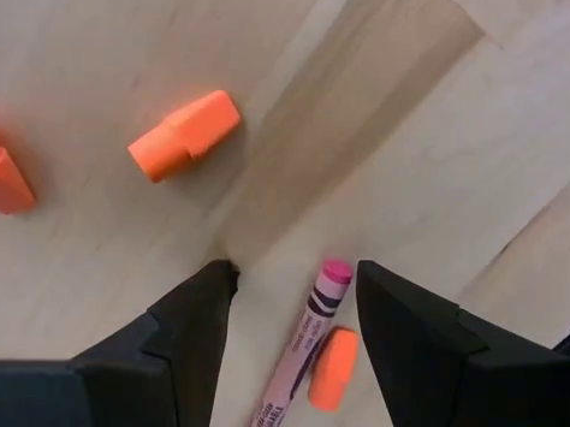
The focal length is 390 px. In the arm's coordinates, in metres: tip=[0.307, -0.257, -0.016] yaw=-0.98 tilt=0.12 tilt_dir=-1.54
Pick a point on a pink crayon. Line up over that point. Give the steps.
Pink crayon: at (308, 331)
Spot straight below the gripper: (295, 281)
Gap right in the image ≈ 0.002 m
Gap up in the image ≈ -0.012 m
Image right, in the arm's axes = (cos(yaw), sin(yaw)) = (cos(-0.98), sin(-0.98)) = (0.557, -0.830)
Image up, in the arm's axes = (-sin(yaw), cos(yaw)) = (0.830, 0.557)
Move = gap right · image right + gap up · image up = 0.002 · (0.557, -0.830) + (-0.012) · (0.830, 0.557) = (-0.009, -0.008) m
New position = tip + move = (0.307, -0.257) + (-0.009, -0.008) = (0.298, -0.265) m
Distance to move = √((-0.009)² + (-0.008)²) = 0.012 m
Lined up before the move (within 0.02 m)? 0.012 < 0.02, so yes
